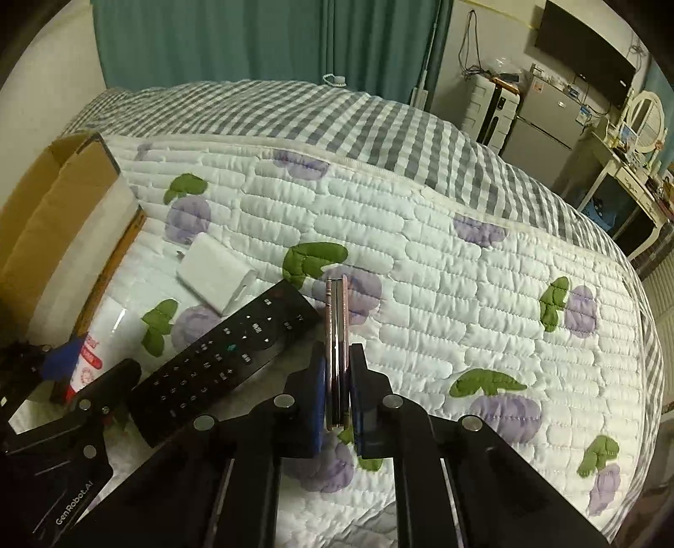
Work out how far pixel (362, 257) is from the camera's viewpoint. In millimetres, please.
170 mm
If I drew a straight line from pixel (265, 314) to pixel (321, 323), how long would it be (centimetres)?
3.7 cm
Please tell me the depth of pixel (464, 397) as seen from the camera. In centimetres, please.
13.5 cm
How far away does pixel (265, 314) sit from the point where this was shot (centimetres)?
16.4 cm
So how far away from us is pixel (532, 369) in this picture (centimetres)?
13.3 cm
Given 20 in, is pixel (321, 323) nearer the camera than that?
Yes
